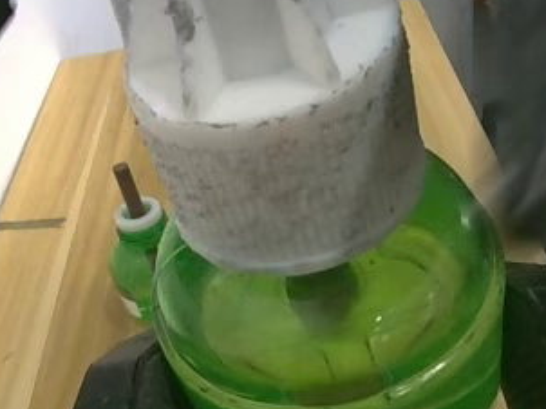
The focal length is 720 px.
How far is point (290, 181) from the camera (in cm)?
6.0
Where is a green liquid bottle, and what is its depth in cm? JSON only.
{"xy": [326, 333], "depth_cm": 7.4}
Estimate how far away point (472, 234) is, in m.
0.079
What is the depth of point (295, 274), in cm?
6.8
